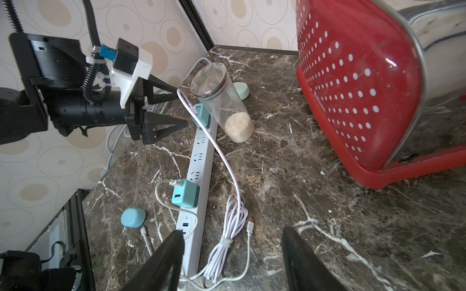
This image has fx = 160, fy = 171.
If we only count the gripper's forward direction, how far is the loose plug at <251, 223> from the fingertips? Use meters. 0.130 m
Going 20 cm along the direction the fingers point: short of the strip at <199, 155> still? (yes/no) yes
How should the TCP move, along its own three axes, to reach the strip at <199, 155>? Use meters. left 0.076 m, down 0.098 m and forward 0.257 m
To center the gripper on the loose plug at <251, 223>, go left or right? right
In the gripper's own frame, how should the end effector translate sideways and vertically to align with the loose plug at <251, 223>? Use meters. right 0.032 m and down 0.148 m
